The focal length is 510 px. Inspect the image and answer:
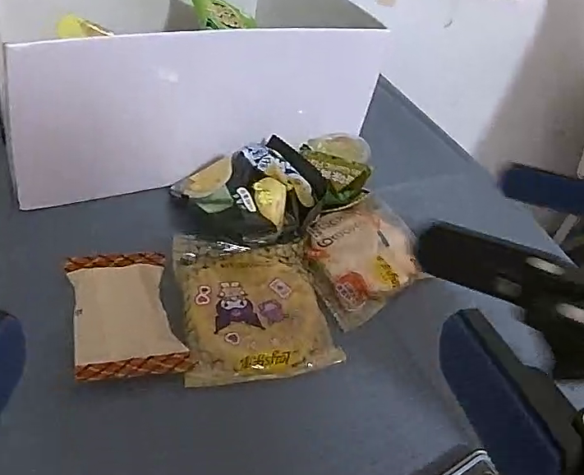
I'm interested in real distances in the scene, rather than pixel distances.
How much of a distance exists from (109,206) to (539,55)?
848 mm

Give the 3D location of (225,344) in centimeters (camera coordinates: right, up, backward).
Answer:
(-3.3, -5.6, -25.7)

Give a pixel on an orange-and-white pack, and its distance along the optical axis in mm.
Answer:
[361, 260], 320 mm

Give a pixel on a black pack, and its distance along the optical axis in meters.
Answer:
[259, 189], 0.290 meters

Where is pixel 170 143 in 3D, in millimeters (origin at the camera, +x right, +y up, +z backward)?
(-81, 62, -326)

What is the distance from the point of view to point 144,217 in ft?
1.07

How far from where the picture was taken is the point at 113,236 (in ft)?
1.00

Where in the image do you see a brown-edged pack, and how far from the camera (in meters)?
(123, 317), 0.249 meters

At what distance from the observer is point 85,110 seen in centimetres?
27.2

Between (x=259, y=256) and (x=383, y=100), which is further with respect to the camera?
(x=383, y=100)

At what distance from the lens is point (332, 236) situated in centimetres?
33.0

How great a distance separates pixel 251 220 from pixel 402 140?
256mm

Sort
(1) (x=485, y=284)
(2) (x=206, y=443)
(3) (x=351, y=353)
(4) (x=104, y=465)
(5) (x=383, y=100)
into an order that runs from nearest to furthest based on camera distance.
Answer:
(1) (x=485, y=284) → (4) (x=104, y=465) → (2) (x=206, y=443) → (3) (x=351, y=353) → (5) (x=383, y=100)

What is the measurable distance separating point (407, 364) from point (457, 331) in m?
0.20

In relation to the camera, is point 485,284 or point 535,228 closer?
point 485,284

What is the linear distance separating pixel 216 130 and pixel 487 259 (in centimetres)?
23.3

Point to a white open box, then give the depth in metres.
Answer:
[189,103], 0.310 metres

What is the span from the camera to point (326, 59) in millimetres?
349

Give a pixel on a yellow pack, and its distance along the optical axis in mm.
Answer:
(250, 313), 272 mm

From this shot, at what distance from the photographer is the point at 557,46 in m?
0.84

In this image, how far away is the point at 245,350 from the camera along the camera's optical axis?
25.8cm

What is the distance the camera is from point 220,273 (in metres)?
0.29
